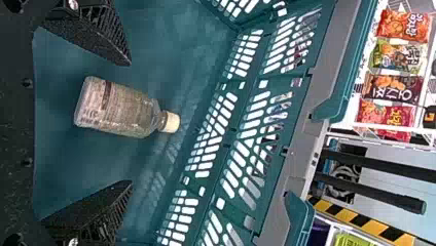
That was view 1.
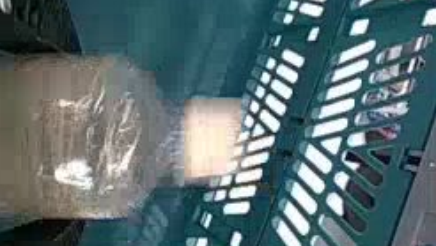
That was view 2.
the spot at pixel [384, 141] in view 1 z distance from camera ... 109.2 cm.
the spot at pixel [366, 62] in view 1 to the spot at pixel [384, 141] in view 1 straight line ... 42.2 cm.
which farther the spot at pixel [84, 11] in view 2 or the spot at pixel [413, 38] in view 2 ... The spot at pixel [84, 11] in view 2.
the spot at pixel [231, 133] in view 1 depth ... 31.7 cm.
